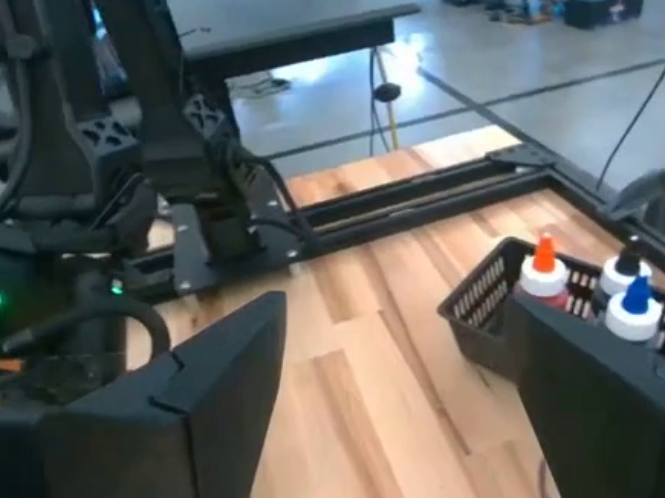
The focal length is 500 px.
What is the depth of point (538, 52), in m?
3.555
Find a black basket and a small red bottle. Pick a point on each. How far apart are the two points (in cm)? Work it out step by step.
Black basket: at (473, 307), depth ≈ 39.8 cm
Small red bottle: at (543, 277), depth ≈ 31.8 cm
Gap in the image plane ≈ 4.2 cm
Depth gap = 39.8 − 31.8 = 8.0 cm
Total distance = √(gap in the image plane² + depth gap²) = √(4.2² + 8.0²) = 9.0 cm
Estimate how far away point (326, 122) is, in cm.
285.6
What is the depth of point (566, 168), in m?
0.572
